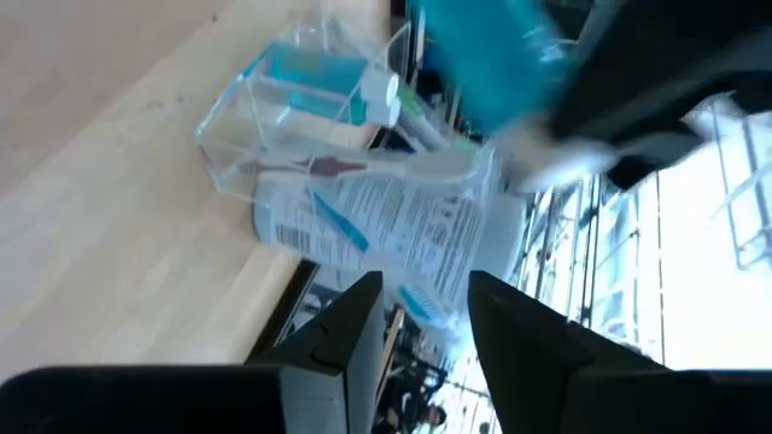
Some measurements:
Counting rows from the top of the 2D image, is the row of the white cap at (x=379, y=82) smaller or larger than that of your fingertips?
The row number is smaller for the white cap at (x=379, y=82).
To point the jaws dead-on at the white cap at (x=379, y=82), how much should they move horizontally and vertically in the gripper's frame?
Move the gripper 1.7 cm left and 5.0 cm up.
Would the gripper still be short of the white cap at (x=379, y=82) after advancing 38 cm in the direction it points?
no
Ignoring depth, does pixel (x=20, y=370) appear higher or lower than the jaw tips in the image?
In the image, pixel (x=20, y=370) appears lower than the jaw tips.
